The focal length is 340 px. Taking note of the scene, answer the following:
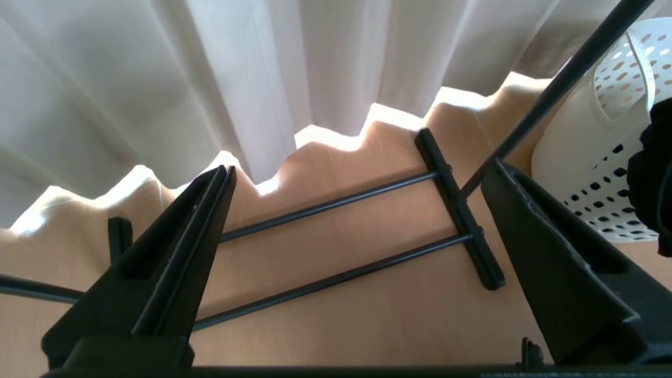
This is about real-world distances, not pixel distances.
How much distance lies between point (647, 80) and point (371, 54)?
425 millimetres

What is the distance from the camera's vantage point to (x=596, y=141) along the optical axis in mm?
612

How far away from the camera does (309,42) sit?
2.057 ft

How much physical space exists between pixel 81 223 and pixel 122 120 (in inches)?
15.14

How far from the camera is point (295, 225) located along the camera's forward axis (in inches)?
31.62

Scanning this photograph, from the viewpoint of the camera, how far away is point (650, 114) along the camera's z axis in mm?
499

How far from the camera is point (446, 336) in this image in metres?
0.698

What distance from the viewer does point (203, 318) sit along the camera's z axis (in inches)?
28.03

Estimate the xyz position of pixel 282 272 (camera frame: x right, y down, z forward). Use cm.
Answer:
(-11.3, 18.3, 75.4)

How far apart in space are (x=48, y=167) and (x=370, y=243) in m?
0.674

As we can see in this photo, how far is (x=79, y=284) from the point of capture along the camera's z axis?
0.751m

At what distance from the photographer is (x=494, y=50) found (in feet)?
2.608

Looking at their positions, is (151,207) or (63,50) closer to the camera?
(63,50)

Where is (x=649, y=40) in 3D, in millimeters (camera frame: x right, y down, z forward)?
(608, -287, 667)

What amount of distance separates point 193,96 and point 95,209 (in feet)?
1.404

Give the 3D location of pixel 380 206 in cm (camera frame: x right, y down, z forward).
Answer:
(10.9, 4.1, 82.3)

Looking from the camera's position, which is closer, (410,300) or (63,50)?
(63,50)

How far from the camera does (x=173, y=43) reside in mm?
520

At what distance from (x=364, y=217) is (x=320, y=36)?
0.405 metres

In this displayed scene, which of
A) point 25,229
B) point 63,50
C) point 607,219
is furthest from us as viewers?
point 25,229

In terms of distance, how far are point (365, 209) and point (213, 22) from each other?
1.725 feet

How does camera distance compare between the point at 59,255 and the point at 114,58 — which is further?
the point at 59,255

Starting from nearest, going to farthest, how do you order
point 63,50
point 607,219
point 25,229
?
point 63,50 < point 607,219 < point 25,229
